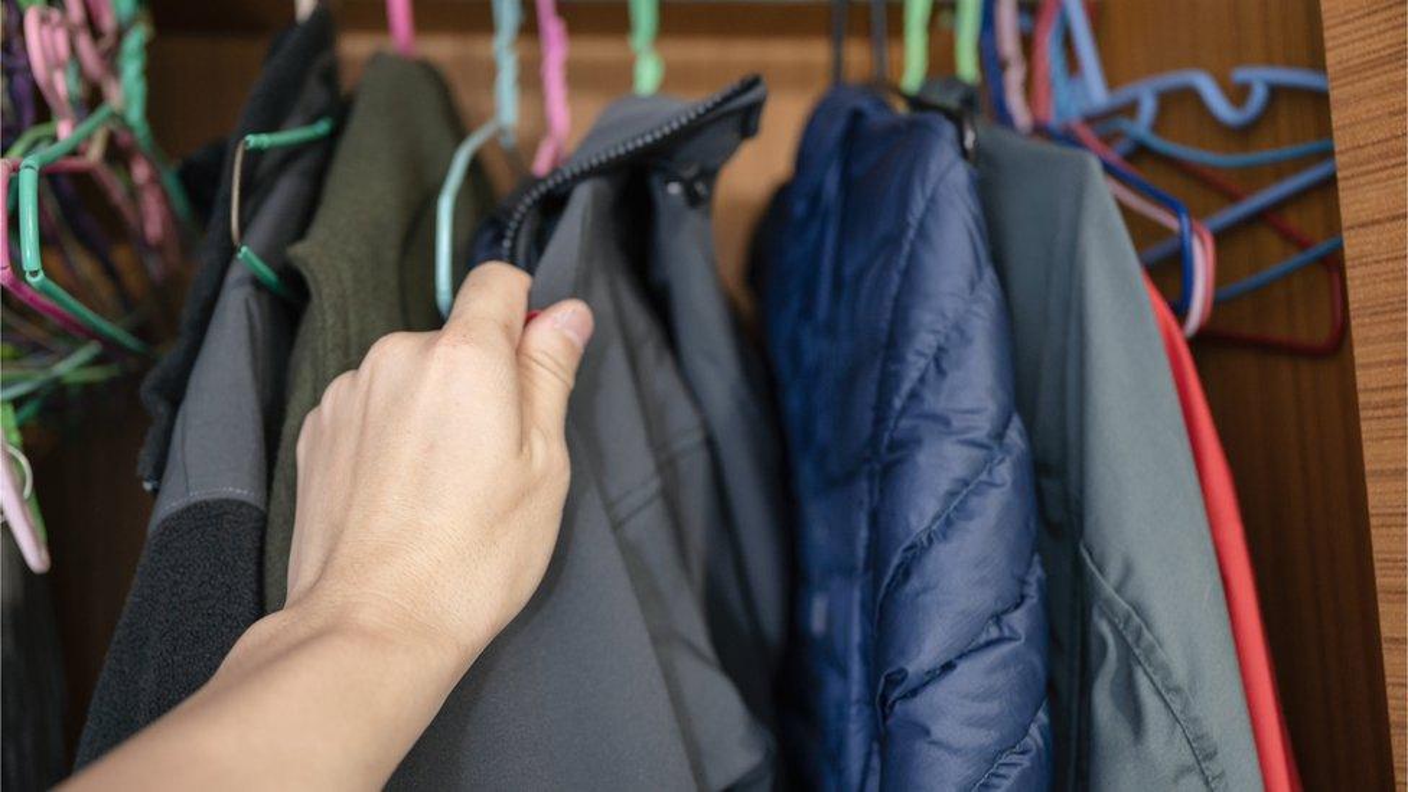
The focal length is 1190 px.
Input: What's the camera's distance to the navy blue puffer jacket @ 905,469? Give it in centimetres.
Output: 64.7 centimetres
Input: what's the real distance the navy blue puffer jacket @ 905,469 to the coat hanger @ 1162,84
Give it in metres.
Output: 0.375 metres
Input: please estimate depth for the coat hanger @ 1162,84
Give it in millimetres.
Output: 827 millimetres
